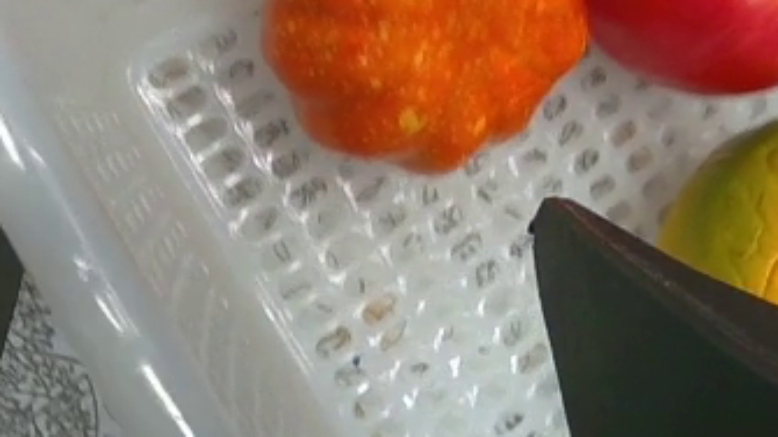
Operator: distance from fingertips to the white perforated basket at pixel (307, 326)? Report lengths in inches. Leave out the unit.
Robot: 4.9
